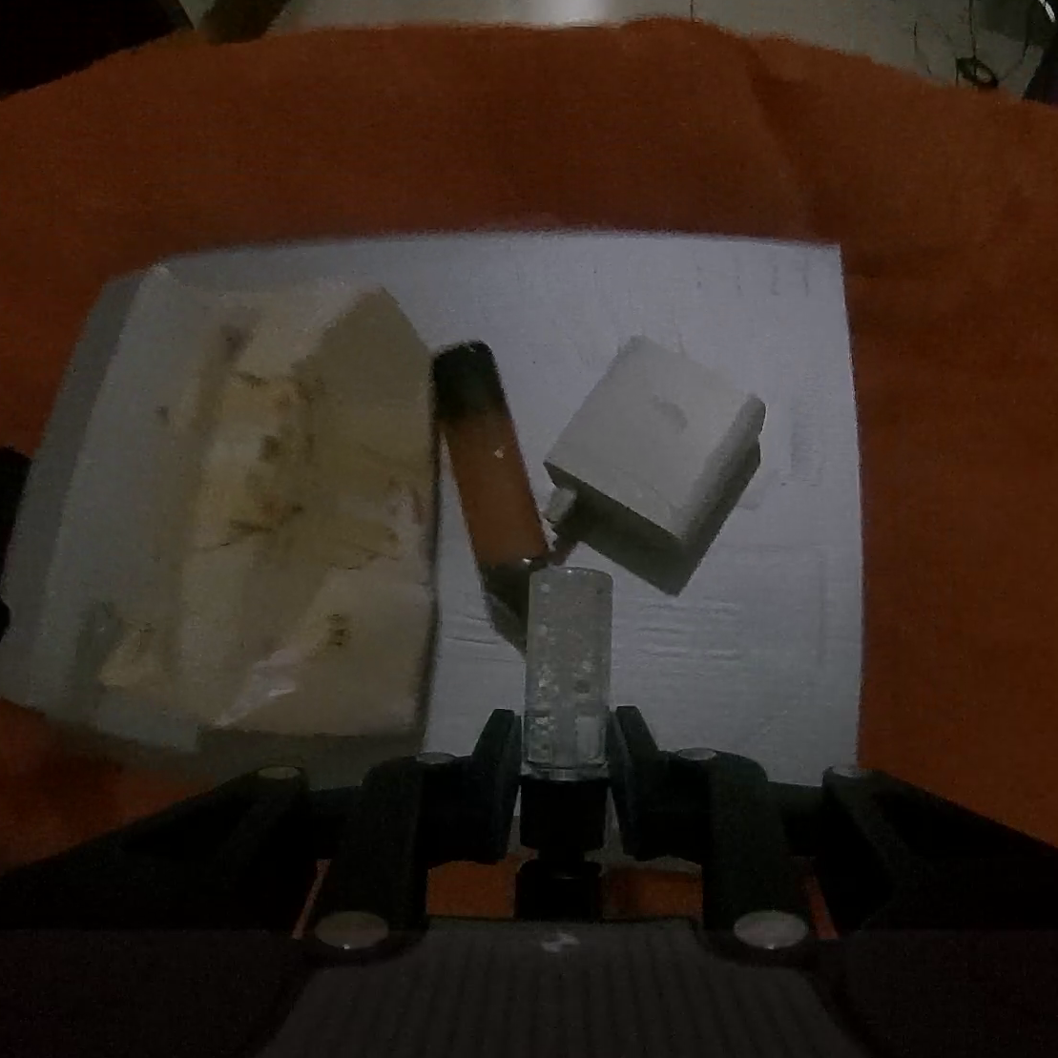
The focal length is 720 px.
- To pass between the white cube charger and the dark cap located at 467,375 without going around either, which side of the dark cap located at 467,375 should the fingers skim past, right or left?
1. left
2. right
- 2.
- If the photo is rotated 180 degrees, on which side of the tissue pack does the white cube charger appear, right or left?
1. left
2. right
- 1.
